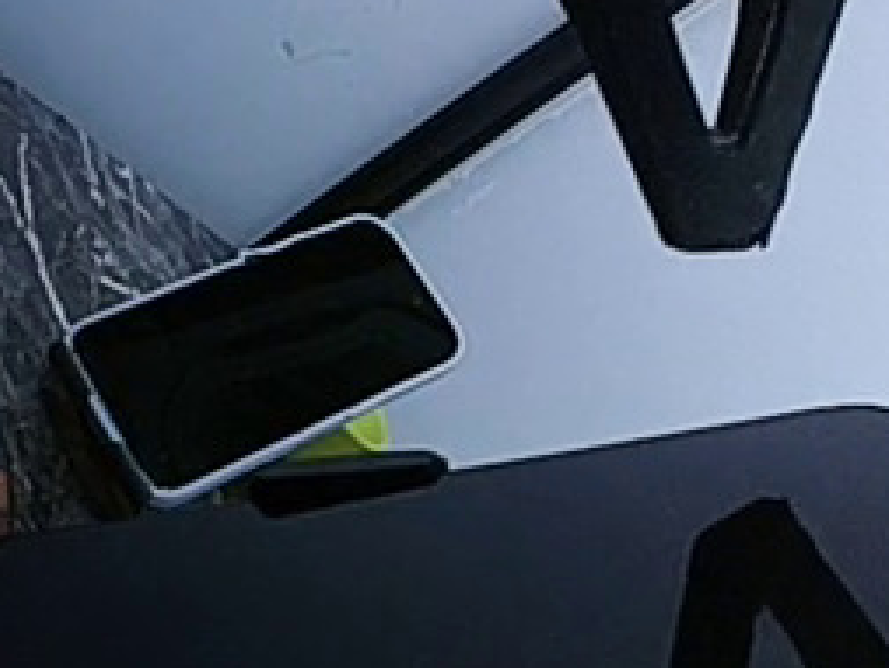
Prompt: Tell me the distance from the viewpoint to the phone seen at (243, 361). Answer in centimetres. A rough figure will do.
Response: approx. 44 cm

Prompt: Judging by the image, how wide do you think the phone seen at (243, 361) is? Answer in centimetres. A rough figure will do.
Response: approx. 7 cm

